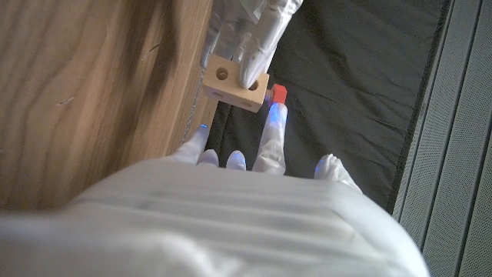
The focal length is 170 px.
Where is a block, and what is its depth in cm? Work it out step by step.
Location: (236, 87)
Edges: (205, 74), (264, 94)
Apparent size = sqrt((264 - 205)^2 + (94 - 74)^2) = 62 px
True size ≈ 5.2 cm
Distance = focal length * true size / apparent size = 170 * 5.2 / 62 = 14.3 cm
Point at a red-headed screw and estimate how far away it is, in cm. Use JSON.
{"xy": [280, 94], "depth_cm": 15.3}
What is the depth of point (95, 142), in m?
0.16
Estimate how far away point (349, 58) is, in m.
0.70
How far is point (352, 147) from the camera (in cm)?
70.0
